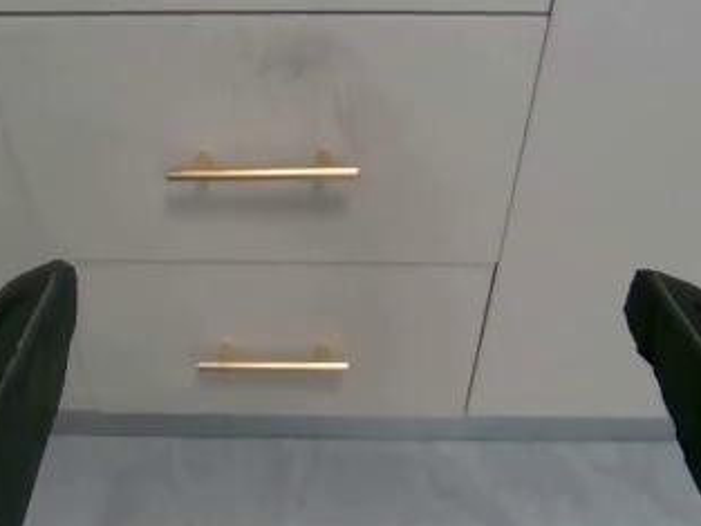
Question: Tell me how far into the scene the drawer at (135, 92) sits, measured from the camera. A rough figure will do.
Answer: 55 centimetres.

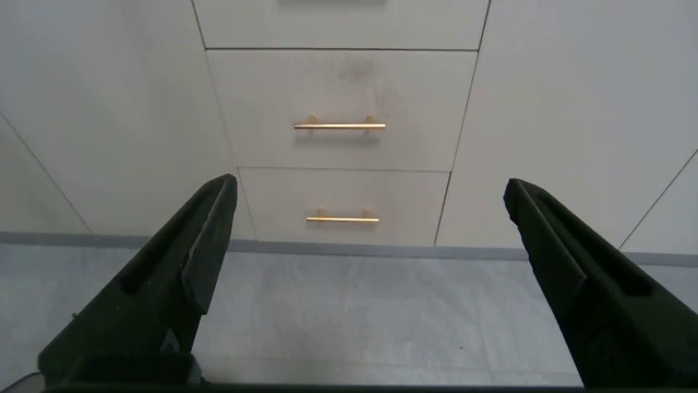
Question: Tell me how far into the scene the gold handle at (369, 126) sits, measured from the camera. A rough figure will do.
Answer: 58 centimetres.

